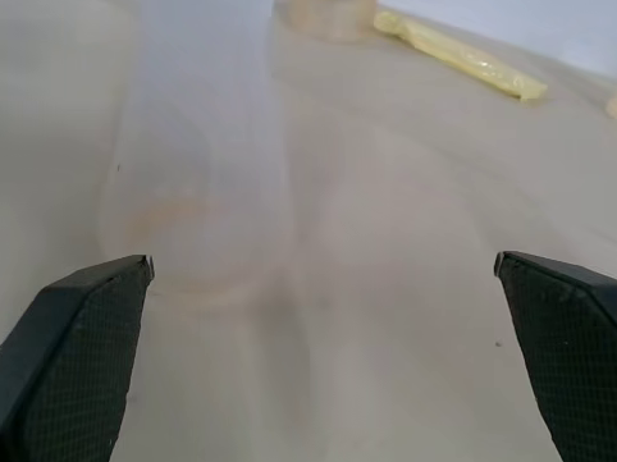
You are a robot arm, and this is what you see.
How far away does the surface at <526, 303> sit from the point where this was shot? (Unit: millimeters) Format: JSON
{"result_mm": 91}
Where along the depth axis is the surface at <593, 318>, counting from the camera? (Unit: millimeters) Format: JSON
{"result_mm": 72}
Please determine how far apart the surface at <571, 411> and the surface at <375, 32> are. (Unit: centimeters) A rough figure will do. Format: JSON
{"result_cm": 58}
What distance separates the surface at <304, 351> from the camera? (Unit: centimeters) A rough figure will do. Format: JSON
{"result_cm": 20}
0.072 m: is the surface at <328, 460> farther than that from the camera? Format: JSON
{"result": true}
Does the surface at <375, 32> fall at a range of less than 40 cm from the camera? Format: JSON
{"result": false}
